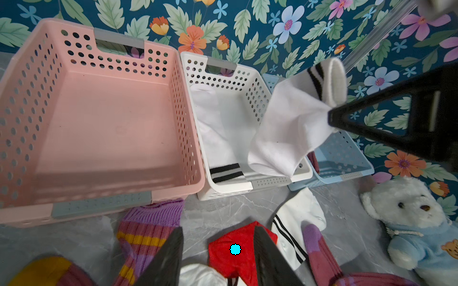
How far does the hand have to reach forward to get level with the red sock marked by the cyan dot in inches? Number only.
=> 3.3
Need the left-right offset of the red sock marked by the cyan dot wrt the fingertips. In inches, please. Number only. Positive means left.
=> -0.8
